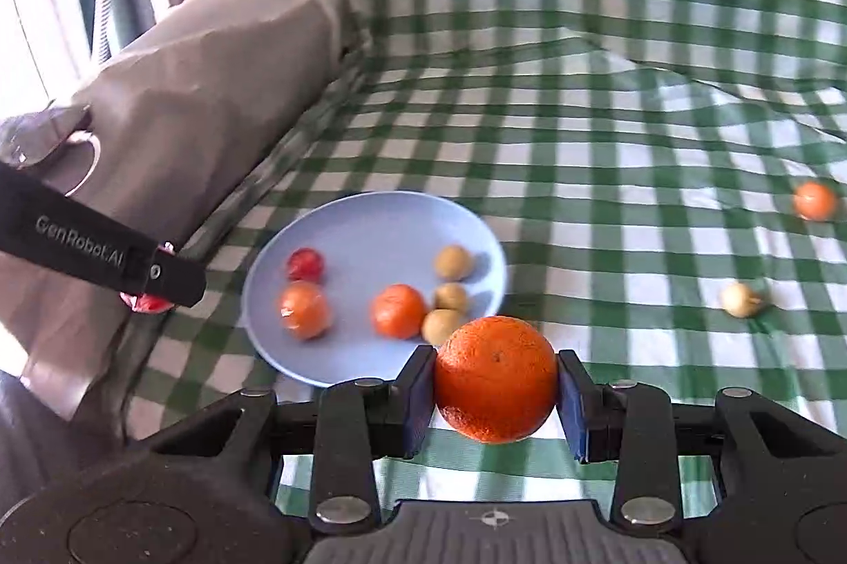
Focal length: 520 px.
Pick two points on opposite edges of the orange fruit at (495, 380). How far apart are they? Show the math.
True size ≈ 3.3 cm
Opposite edges: (495, 316), (495, 442)
Apparent size = 442 − 316 = 126 px
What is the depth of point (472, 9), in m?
0.649
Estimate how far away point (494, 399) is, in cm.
12.1
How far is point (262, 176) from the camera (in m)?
0.475
